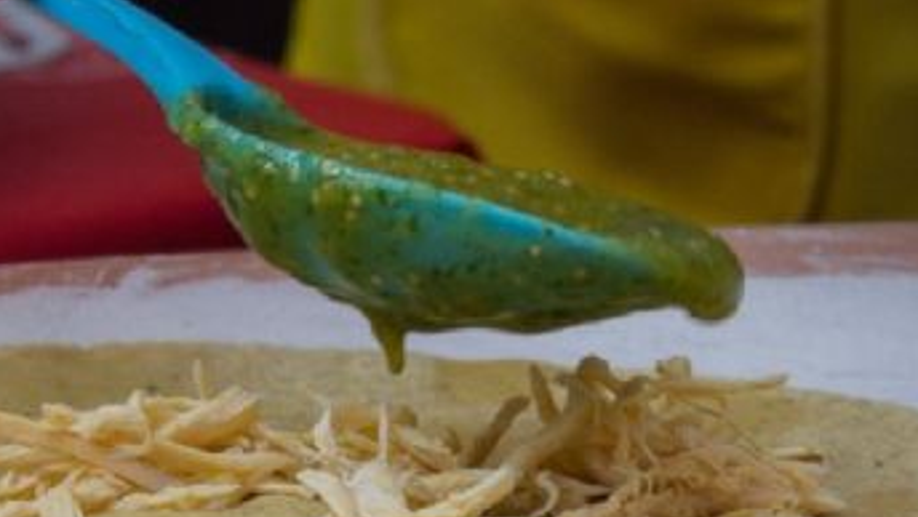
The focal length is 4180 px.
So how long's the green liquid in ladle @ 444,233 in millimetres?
Roughly 94 mm

